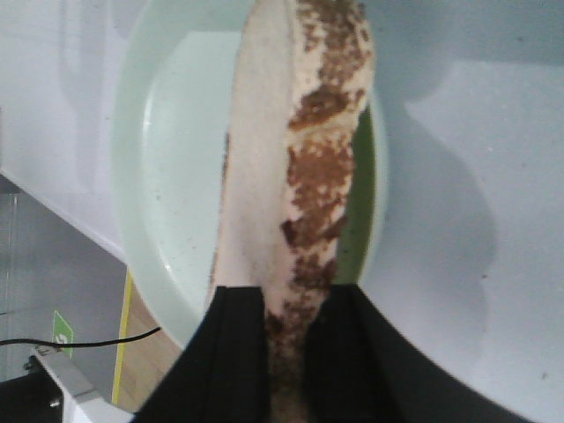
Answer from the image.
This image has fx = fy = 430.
What's the camera-distance offset of the surface at x=40, y=49 beyond the surface at x=386, y=25? Around 23.2 cm.
What's the distance from my viewpoint to the surface at x=211, y=306? Around 9.7 cm.
Depth of the surface at x=241, y=367 from the viewer? Around 7.9 cm.
Say the depth of the surface at x=148, y=16. Around 22.6 cm.
In this picture, how far from the camera is the surface at x=192, y=209? Around 23.8 cm.
Give me the range from the camera to the surface at x=233, y=332. Around 8.8 cm.
Please give distance of the surface at x=211, y=306 from the surface at x=386, y=25. Around 11.8 cm.
